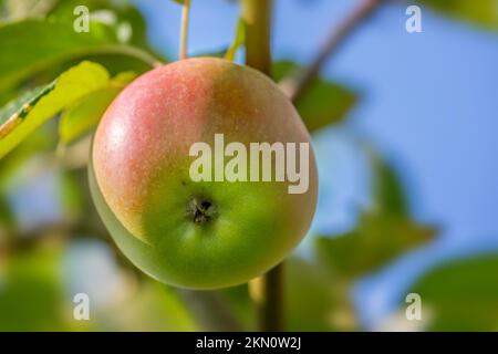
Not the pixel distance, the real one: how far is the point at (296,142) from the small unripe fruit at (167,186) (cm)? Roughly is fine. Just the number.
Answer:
4
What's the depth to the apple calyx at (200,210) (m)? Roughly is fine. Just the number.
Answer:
0.40
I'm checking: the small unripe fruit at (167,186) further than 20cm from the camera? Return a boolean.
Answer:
true
